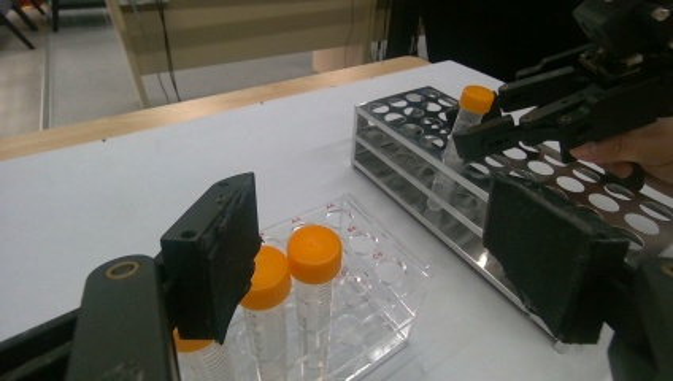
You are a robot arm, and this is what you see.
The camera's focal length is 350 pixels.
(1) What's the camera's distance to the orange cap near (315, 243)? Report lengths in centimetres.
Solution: Approx. 13.0 cm
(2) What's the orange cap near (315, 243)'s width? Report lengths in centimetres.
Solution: Approx. 1.9 cm
